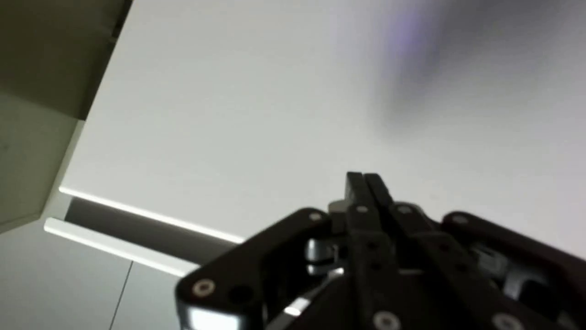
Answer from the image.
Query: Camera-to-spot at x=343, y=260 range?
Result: Looks like 12.4 cm.
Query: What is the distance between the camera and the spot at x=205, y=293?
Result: It's about 8.4 cm away.
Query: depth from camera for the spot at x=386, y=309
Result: About 7.1 cm from the camera.
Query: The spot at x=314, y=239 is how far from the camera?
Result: Close to 11.6 cm.
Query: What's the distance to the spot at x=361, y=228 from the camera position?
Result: The depth is 11.0 cm.
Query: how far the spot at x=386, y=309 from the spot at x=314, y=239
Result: I get 4.6 cm.
